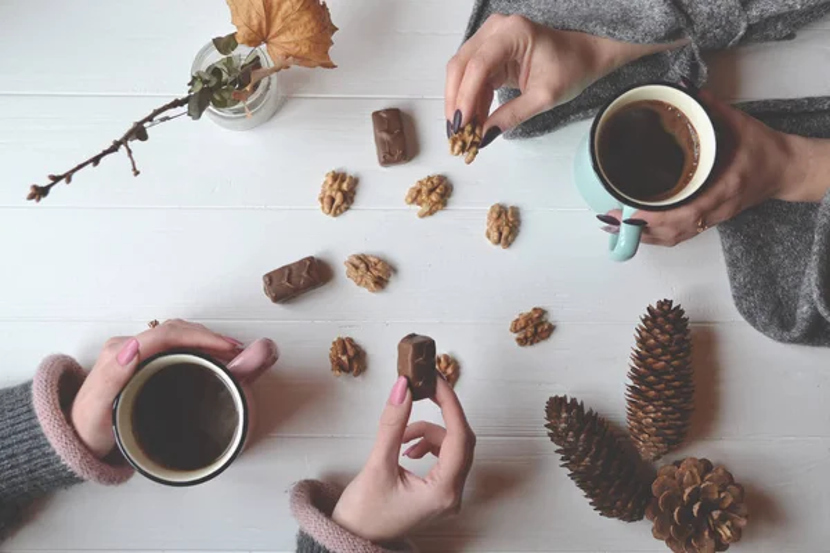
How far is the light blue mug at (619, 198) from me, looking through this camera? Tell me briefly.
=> About 69.6 centimeters.
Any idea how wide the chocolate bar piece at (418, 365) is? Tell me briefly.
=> 2.2 centimeters, roughly.
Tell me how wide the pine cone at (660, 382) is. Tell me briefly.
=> About 4.5 centimeters, judging by the image.
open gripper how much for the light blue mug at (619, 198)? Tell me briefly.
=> 7.9 centimeters wide.
